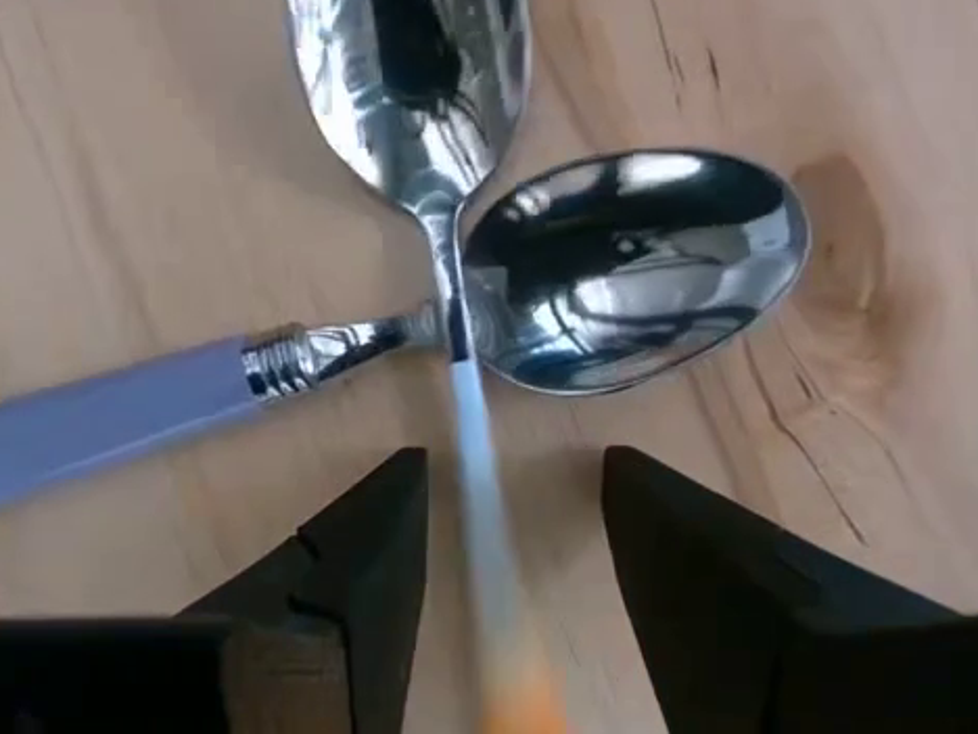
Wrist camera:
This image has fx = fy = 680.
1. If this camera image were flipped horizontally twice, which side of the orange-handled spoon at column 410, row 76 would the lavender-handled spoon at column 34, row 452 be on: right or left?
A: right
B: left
B: left
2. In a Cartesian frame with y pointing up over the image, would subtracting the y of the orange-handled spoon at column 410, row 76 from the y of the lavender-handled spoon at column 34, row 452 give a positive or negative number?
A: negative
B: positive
A: negative
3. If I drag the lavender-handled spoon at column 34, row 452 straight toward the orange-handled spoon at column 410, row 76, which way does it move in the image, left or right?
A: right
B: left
A: right
